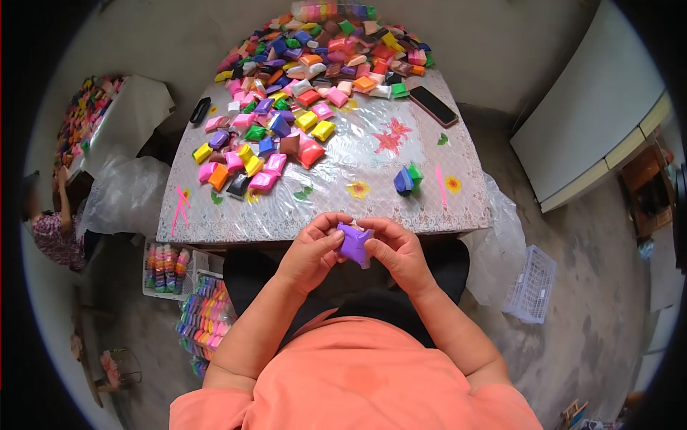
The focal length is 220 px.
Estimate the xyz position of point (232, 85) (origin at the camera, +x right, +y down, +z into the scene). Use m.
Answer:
(-0.446, -0.480, 0.595)

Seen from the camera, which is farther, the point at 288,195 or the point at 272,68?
the point at 272,68

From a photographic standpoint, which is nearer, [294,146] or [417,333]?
[417,333]

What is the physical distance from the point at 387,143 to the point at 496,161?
1504 millimetres

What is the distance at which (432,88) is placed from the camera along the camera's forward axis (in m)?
0.63

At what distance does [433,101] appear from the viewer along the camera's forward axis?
585 millimetres

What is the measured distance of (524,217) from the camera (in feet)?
4.31

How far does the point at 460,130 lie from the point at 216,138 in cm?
70.1

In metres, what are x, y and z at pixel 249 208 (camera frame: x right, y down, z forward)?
(-0.249, -0.023, 0.475)

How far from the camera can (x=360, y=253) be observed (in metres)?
0.29

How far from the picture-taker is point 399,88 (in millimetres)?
589

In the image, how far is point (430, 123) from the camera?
1.869 feet

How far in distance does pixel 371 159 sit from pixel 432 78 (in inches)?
18.39

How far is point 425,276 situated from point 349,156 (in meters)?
0.34

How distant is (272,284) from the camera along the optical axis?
0.29 m

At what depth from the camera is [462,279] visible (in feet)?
1.74

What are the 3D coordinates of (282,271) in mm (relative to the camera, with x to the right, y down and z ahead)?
(-105, 76, 298)

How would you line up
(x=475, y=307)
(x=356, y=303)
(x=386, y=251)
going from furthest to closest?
(x=475, y=307) > (x=356, y=303) > (x=386, y=251)

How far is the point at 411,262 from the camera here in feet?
0.96

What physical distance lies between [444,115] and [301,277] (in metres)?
0.59

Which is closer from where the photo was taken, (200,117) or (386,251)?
(386,251)

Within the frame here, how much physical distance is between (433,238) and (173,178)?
32.26 inches

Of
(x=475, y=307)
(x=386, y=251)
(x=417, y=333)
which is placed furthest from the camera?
(x=475, y=307)
